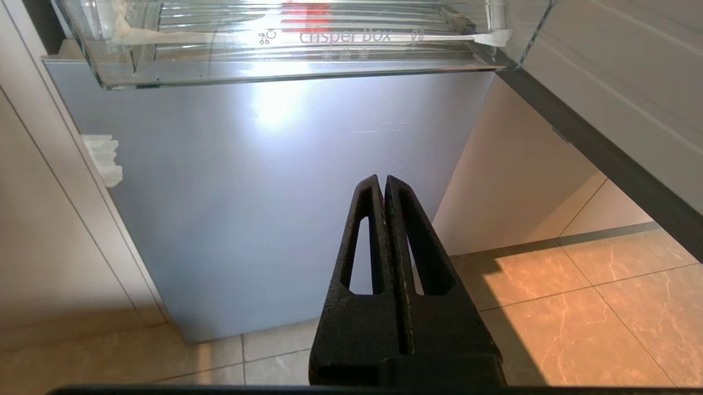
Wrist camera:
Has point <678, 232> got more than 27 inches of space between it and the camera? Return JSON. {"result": false}
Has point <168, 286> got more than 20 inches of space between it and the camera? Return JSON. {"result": true}
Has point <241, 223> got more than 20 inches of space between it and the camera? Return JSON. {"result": true}
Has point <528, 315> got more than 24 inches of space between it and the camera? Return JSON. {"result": true}
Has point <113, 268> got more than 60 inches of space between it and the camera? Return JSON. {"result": false}
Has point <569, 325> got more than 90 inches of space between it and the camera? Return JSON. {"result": false}
